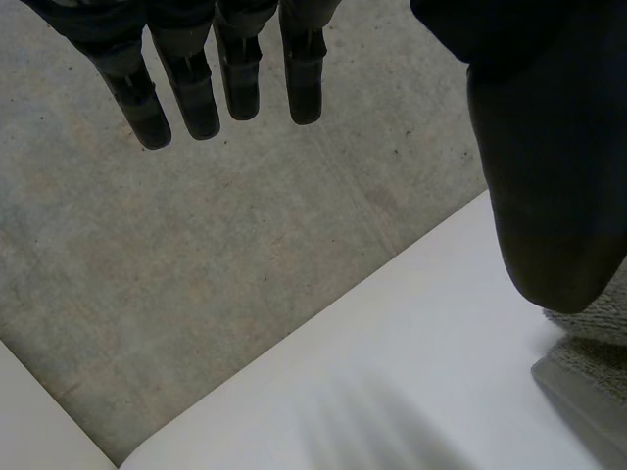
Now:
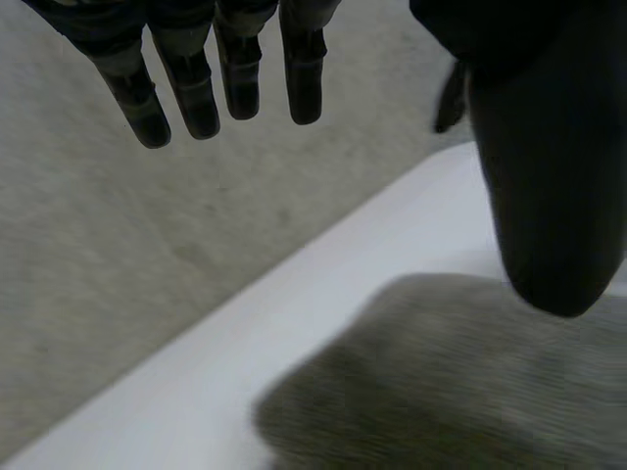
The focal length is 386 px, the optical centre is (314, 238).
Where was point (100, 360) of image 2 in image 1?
[308, 292]
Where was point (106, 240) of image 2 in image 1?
[308, 186]
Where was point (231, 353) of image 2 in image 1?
[439, 288]
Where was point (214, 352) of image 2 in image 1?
[417, 286]
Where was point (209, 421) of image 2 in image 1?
[439, 344]
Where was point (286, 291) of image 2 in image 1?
[483, 230]
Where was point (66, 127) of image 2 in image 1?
[272, 85]
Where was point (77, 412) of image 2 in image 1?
[294, 334]
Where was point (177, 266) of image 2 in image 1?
[368, 209]
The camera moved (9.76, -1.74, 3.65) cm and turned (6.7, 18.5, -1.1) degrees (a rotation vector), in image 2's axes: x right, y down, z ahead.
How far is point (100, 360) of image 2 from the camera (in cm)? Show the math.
Match in image 1: (308, 292)
Lens distortion: small
Without the rotation = (308, 292) rotated by (-6.7, -18.5, 1.1) degrees = (175, 343)
Disparity in x = 175 − 100 = 75 px
Pixels from centre = 175 − 314 = -139 px
Depth = (focal length × move right − pixels from centre × move ahead) ÷ disparity = (386 × 9.76 − (-139) × 3.65) ÷ 75 = (3767.36 − (-507.35)) ÷ 75 = 4274.71 ÷ 75 = 57.0 cm
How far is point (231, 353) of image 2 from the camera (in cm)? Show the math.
Match in image 1: (439, 288)
Lens distortion: small
Without the rotation = (439, 288) rotated by (-6.7, -18.5, 1.1) degrees = (310, 333)
Disparity in x = 310 − 231 = 79 px
Pixels from centre = 310 − 314 = -4 px
Depth = (focal length × move right − pixels from centre × move ahead) ÷ disparity = (386 × 9.76 − (-4) × 3.65) ÷ 79 = (3767.36 − (-14.6)) ÷ 79 = 3781.96 ÷ 79 = 47.9 cm
